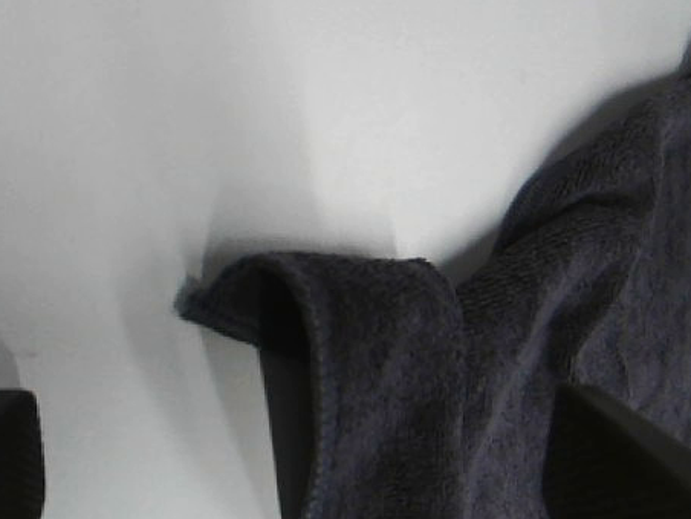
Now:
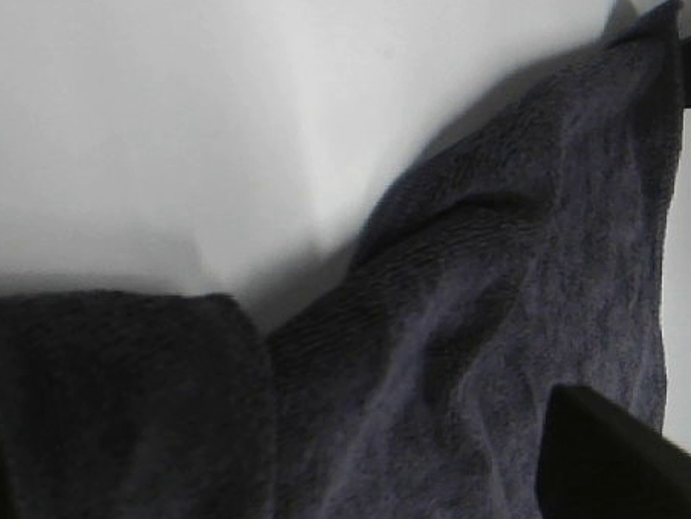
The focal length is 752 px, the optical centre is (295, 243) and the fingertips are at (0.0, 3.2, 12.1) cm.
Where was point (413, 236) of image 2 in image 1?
[548, 224]
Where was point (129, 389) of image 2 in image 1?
[387, 317]
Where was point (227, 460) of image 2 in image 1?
[433, 381]
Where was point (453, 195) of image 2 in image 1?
[576, 192]
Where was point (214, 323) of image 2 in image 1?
[425, 277]
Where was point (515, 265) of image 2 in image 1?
[626, 253]
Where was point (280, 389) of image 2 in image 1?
[465, 332]
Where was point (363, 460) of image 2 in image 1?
[506, 409]
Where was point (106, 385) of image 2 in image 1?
[374, 312]
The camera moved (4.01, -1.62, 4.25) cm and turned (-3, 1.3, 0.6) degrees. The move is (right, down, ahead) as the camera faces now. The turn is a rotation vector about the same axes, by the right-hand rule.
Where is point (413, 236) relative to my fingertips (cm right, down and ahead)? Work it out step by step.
Match in image 1: (548, 224)
Lens distortion: small
With the camera's turn undone = (548, 224) rotated by (3, -1.3, -0.6) degrees = (529, 182)
Disparity in x = 529 − 413 = 116 px
Pixels from centre = 529 − 295 = 234 px
Depth = (focal length × move right − pixels from centre × move ahead) / disparity = (752 × 4.01 − 234 × 4.25) / 116 = (3015.52 − 994.5) / 116 = 2021.02 / 116 = 17.4 cm
Right of the camera = (x − centre x) × depth / focal length = (413 − 295) × 17.4 / 752 = 2.7 cm
Down from the camera = (y − centre y) × depth / focal length = (236 − 243) × 17.4 / 752 = -0.2 cm
From the fingertips = (right, down, depth) − fingertips = (2.7, -0.2, 17.4) − (0.0, 3.2, 12.1) = (2.7, -3.4, 5.3) cm
If I closed now, would that point be between the fingertips? no
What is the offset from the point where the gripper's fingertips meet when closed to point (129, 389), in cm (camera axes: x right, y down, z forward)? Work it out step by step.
Match in image 1: (387, 317)
Lens distortion: small
With the camera's turn undone = (387, 317) rotated by (3, -1.3, -0.6) degrees = (370, 276)
Disparity in x = 370 − 129 = 241 px
Pixels from centre = 370 − 295 = 75 px
Depth = (focal length × move right − pixels from centre × move ahead) / disparity = (752 × 4.01 − 75 × 4.25) / 241 = (3015.52 − 318.75) / 241 = 2696.77 / 241 = 11.2 cm
Right of the camera = (x − centre x) × depth / focal length = (129 − 295) × 11.2 / 752 = -2.5 cm
Down from the camera = (y − centre y) × depth / focal length = (389 − 243) × 11.2 / 752 = 2.2 cm
From the fingertips = (right, down, depth) − fingertips = (-2.5, 2.2, 11.2) − (0.0, 3.2, 12.1) = (-2.5, -1.0, -0.9) cm
If I closed now, would that point be between the fingertips? maybe
